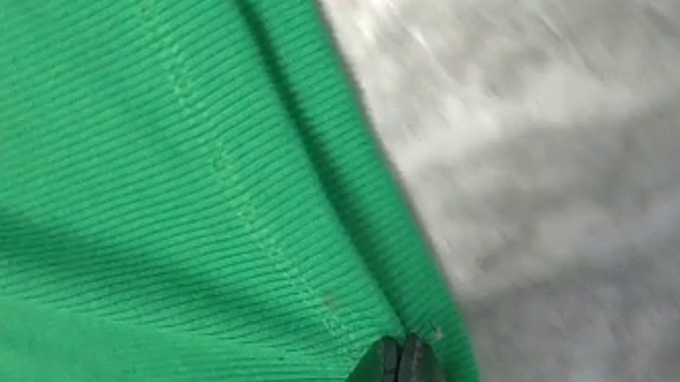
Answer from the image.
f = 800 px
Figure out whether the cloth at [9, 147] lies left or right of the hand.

Left

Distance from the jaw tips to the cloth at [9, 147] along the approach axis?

Approximately 34 millimetres

